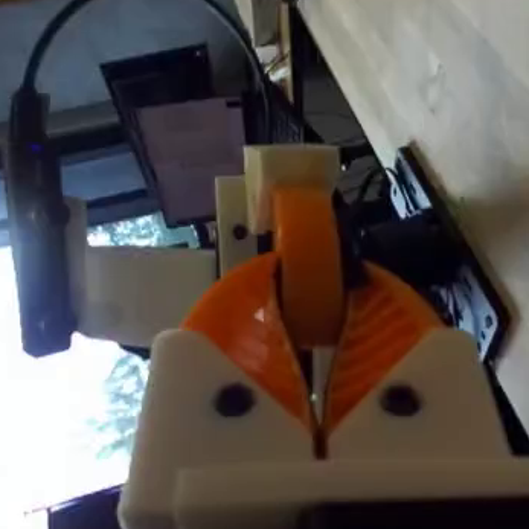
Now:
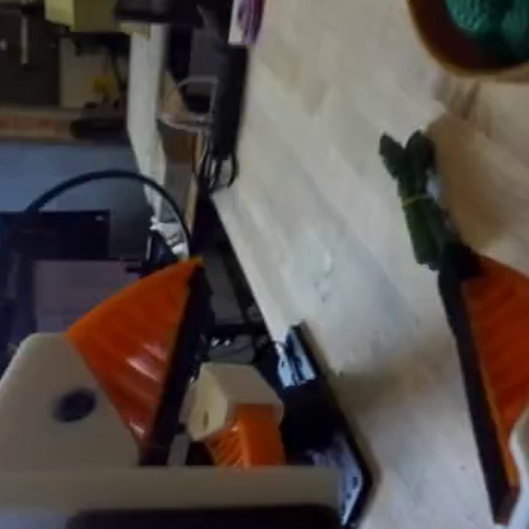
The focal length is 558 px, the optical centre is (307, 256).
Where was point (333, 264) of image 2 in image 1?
[440, 66]
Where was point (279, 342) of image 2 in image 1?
[389, 168]
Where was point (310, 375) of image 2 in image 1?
[426, 204]
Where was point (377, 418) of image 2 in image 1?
[511, 250]
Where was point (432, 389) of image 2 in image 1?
out of view
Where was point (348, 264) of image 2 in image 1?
[460, 62]
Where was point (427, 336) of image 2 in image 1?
out of view
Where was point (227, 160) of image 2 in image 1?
out of view
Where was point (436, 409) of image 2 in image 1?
out of view
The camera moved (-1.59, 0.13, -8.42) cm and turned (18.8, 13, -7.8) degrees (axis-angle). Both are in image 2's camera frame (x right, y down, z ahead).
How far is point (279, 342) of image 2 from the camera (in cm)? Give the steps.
Same point in image 1: (389, 168)
Lens distortion: small
Without the rotation = (389, 168) rotated by (-18.8, -13, 7.8) degrees = (260, 356)
Shift in x = 260 - 279 = -19 px
Pixels from centre = 260 - 307 = -47 px
Depth = (focal length × move right - pixels from centre × move ahead) / shift = (558 × (-1.59) - (-47) × (-8.42)) / (-19) = (-887.22 - 395.74) / (-19) = -1282.96 / (-19) = 67.5 cm
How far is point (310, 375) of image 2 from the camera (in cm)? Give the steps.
Same point in image 1: (426, 204)
Lens distortion: small
Without the rotation = (426, 204) rotated by (-18.8, -13, 7.8) degrees = (292, 397)
Shift in y = 397 - 375 = 22 px
Pixels from centre = 397 - 256 = 141 px
Depth = (focal length × move down - pixels from centre × move ahead) / shift = (558 × 0.13 - 141 × (-8.42)) / 22 = (72.54 - (-1187.22)) / 22 = 1259.76 / 22 = 57.3 cm
